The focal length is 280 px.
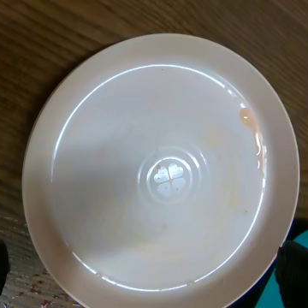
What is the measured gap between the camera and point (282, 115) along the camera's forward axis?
20.1cm

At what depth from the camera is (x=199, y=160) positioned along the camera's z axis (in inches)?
8.07

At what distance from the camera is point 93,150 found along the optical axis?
0.179 metres

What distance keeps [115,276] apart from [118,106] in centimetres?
11.5

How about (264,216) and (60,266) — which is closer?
(60,266)

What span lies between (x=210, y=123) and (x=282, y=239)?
0.100m

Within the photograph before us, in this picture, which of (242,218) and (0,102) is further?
(242,218)

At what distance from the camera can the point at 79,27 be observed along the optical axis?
179 mm

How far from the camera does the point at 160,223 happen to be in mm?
199

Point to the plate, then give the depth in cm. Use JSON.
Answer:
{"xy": [162, 179], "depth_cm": 19.7}

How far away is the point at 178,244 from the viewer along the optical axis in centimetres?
20.4

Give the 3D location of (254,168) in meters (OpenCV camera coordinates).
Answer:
(0.078, 0.012, 0.218)

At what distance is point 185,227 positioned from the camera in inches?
8.06

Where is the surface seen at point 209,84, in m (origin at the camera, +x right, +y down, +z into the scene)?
(0.039, -0.049, 0.198)

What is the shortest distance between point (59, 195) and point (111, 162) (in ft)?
0.129

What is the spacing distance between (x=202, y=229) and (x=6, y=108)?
0.520 feet

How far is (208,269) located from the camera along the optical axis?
0.687ft
